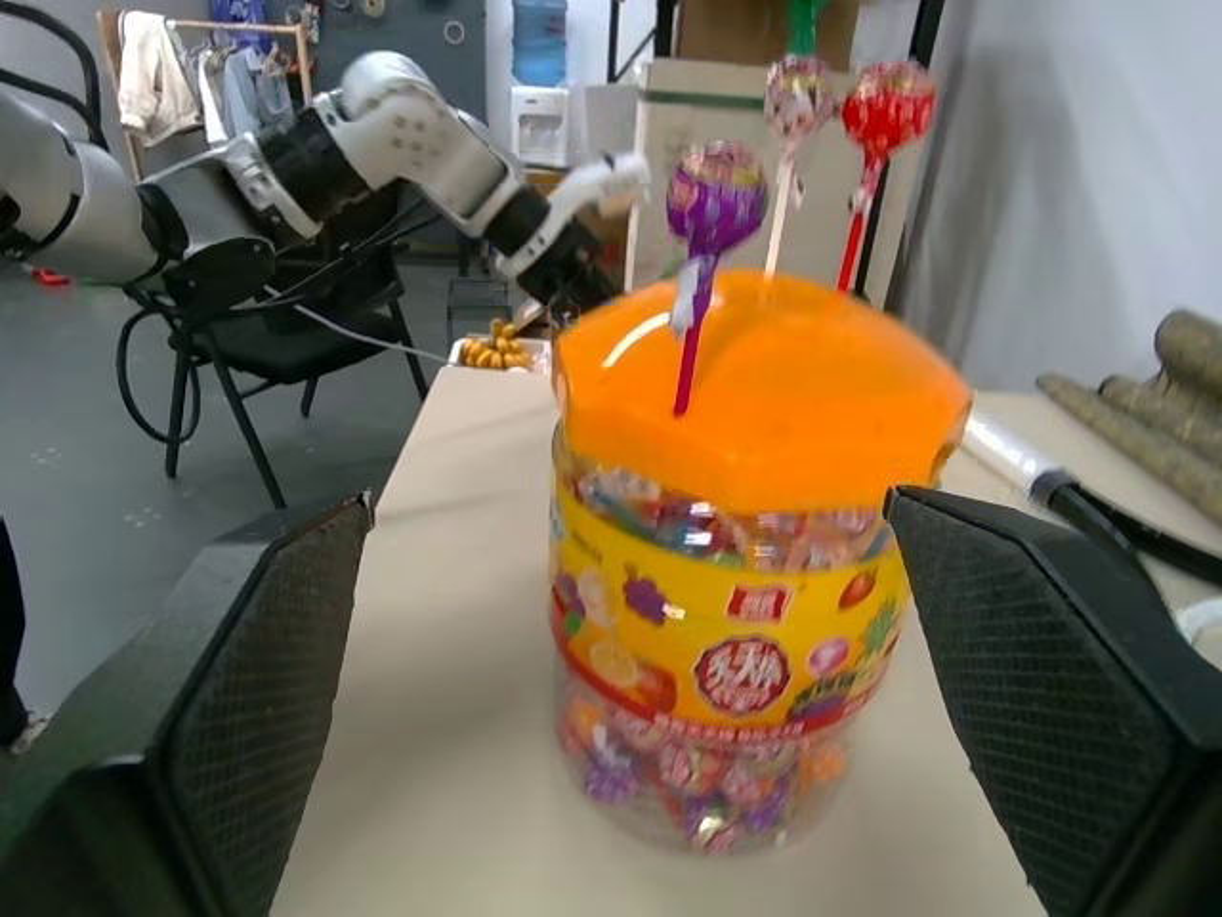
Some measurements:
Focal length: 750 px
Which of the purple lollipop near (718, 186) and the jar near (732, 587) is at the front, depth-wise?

Looking at the purple lollipop near (718, 186) and the jar near (732, 587), what sits nearer the lens is the purple lollipop.

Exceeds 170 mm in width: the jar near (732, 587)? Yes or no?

No.

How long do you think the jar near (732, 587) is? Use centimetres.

The longest side of the jar near (732, 587) is approximately 24.1 cm.

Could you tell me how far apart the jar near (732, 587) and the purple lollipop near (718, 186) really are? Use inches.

The 3D distance between the jar near (732, 587) and the purple lollipop near (718, 186) comes to 4.8 in.

